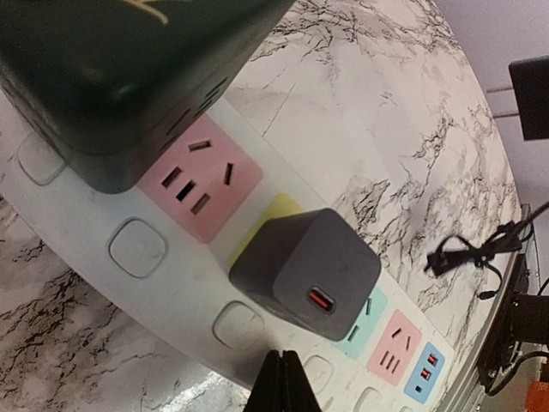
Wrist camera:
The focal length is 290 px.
does point <246, 93> exceed 0.1 meters in distance from the camera
(1) Yes (2) No
=> 1
How far apart, point to point, are point <40, 279> and point <373, 125>?
(1) 0.367 meters (2) 0.200 meters
=> 2
what depth is point <371, 318> at
(1) 0.223 meters (2) 0.121 meters
=> 2
Checking: how far is point <40, 279> from my camera right now?
(1) 0.019 meters (2) 0.084 meters (3) 0.009 meters (4) 0.040 meters
=> 2
Find the distance between point <420, 63> and the camera.
(1) 0.061 meters (2) 0.445 meters (3) 0.118 meters (4) 0.229 meters
=> 4
Give me the range from the camera to point <320, 392>.
(1) 0.192 meters (2) 0.104 meters
=> 2
How much distance lies between point <320, 392> and point <246, 93>, point to point?
(1) 0.079 meters (2) 0.142 meters (3) 0.044 meters
=> 2
Between point <373, 125> and point <472, 184>, how much farther out is the latter?
(1) 0.224 meters (2) 0.126 meters (3) 0.397 meters (4) 0.071 meters
=> 4
